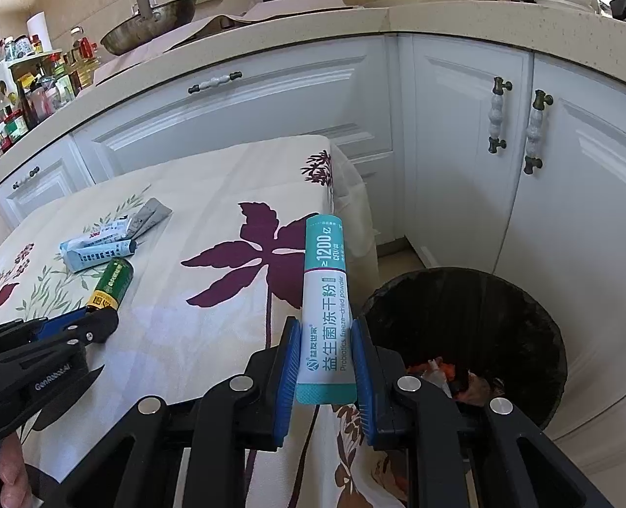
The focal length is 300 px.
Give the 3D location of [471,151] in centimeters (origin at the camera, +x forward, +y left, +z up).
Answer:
(45.9, -27.8, 18.2)

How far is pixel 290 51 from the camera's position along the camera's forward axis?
1.752 feet

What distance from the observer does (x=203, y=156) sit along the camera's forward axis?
39.7cm

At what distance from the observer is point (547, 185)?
308 millimetres

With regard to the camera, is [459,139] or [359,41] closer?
[459,139]

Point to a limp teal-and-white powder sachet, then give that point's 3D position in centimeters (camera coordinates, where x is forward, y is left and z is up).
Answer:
(326,302), at (12.7, -0.6, -2.1)

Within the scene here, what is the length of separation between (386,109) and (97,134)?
0.705m

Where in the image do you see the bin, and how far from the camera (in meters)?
[512, 328], 0.346 meters

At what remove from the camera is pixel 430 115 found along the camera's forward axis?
1.821ft

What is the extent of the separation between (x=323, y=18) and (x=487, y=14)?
0.356m

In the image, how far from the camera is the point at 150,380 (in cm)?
14.8

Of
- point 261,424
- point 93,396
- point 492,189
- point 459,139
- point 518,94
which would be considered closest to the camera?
point 261,424

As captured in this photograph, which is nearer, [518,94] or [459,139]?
[518,94]

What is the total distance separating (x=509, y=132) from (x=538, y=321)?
269 mm

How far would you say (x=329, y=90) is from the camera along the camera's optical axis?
0.612m

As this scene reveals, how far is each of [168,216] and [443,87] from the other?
516 millimetres

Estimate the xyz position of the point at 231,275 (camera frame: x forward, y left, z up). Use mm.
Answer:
(200, 55, -14)

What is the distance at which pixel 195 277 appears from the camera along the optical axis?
206 millimetres

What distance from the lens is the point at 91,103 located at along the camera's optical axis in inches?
18.75
